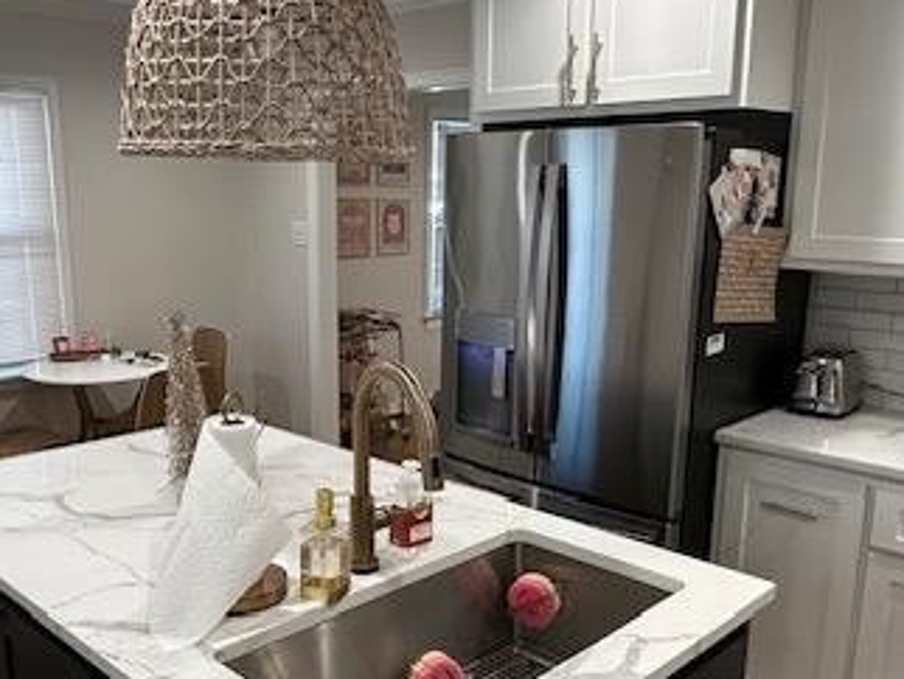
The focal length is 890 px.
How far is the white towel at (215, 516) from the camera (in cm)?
128.9
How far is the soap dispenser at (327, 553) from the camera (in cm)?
141.5
